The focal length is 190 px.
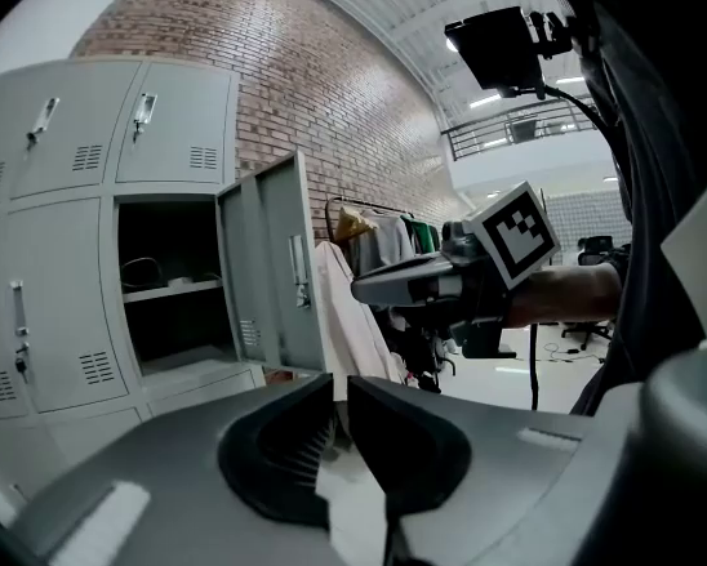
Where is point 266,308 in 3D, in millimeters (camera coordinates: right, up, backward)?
(-177, -53, -372)

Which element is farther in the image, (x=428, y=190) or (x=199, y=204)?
(x=428, y=190)

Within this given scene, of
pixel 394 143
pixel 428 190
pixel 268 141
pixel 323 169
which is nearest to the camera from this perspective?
pixel 268 141

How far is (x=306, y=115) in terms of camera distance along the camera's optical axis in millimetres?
1057

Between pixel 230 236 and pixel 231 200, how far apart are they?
84 millimetres

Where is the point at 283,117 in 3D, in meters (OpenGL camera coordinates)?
(-0.419, 1.016, -0.938)

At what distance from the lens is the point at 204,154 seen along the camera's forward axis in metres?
0.36

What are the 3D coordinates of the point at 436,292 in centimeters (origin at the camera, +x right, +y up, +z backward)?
(7.2, -0.8, -16.2)

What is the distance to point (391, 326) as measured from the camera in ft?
3.43

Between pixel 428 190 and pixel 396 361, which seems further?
pixel 428 190

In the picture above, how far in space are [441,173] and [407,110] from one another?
3.710 ft

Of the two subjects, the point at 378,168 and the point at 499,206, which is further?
the point at 378,168

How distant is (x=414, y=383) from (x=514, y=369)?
58.27 inches

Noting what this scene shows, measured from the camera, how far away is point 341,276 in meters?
0.84

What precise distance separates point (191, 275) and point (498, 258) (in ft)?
2.76

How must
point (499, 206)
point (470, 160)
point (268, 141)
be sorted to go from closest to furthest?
point (499, 206) < point (268, 141) < point (470, 160)

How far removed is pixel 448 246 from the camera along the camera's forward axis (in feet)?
0.59

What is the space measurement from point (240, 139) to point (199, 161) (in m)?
0.64

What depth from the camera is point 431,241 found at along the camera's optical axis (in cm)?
119.4

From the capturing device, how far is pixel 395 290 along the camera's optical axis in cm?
17.1

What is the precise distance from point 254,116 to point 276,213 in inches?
40.07

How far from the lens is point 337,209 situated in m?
1.05

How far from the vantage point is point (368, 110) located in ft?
5.03
